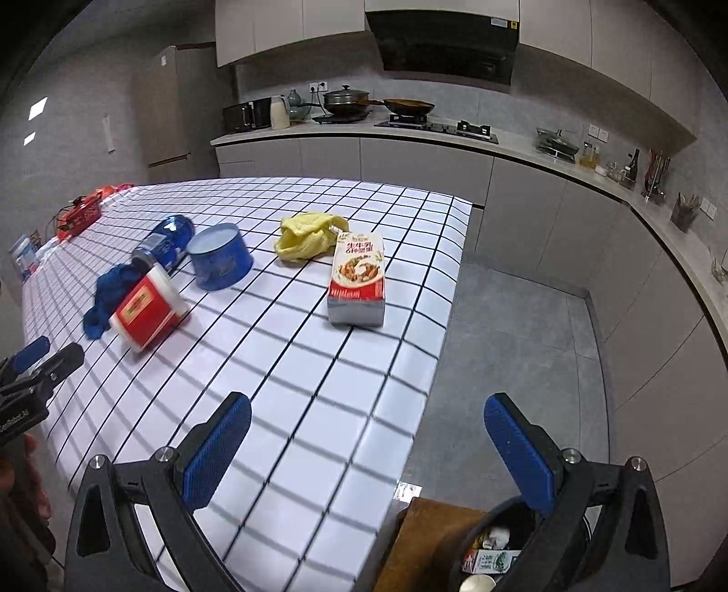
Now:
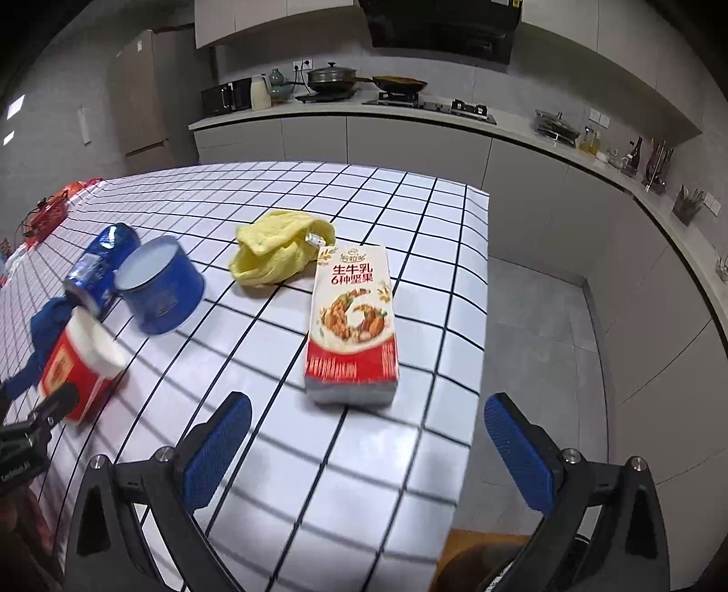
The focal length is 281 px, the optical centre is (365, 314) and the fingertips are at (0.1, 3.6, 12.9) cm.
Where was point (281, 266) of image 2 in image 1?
[312, 245]
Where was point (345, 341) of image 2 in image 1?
[353, 281]
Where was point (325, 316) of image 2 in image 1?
[341, 269]
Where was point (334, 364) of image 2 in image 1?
[346, 292]
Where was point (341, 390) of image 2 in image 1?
[350, 309]
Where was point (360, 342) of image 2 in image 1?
[363, 282]
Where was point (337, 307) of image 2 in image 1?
[349, 265]
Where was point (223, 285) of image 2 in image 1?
[267, 260]
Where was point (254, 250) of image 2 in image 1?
[295, 232]
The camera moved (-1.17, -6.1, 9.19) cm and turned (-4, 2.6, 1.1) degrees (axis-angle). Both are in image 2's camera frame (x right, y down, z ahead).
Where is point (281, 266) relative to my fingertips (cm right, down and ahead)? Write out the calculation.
Same point in image 1: (312, 245)
Lens distortion: small
With the camera's turn undone = (312, 245) rotated by (4, -2.6, -1.1) degrees = (296, 224)
Parallax in y = 224 - 266 = -42 px
Pixels from centre = 224 - 314 = -90 px
Depth = (focal length · move down - pixels from centre · move ahead) / parallax = (281 · (-6.1) - (-90) · 9.19) / (-42) = (-1714.1 - (-827.1)) / (-42) = -887 / (-42) = 21.1 cm
Right of the camera ≈ -6.5 cm
Down from the camera ≈ -3.8 cm
From the fingertips = (right, down, depth) - fingertips = (-6.5, -3.8, 21.1) - (0.1, 3.6, 12.9) = (-6.6, -7.4, 8.2) cm
Would the fingertips close on that exact spot? no
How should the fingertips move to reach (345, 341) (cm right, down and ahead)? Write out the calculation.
Same point in image 1: (353, 281)
Lens distortion: small
With the camera's turn undone = (353, 281) rotated by (4, -2.6, -1.1) degrees = (339, 261)
Parallax in y = 261 - 341 = -80 px
Pixels from centre = 261 - 314 = -53 px
Depth = (focal length · move down - pixels from centre · move ahead) / parallax = (281 · (-6.1) - (-53) · 9.19) / (-80) = (-1714.1 - (-487.07)) / (-80) = -1227.03 / (-80) = 15.3 cm
Right of the camera = (x - centre x) · depth / focal length = (345 - 365) · 15.3 / 281 = -1.1 cm
Down from the camera = (y - centre y) · depth / focal length = (341 - 314) · 15.3 / 281 = 1.5 cm
From the fingertips = (right, down, depth) - fingertips = (-1.1, 1.5, 15.3) - (0.1, 3.6, 12.9) = (-1.2, -2.1, 2.4) cm
Would the fingertips close on that exact spot? no
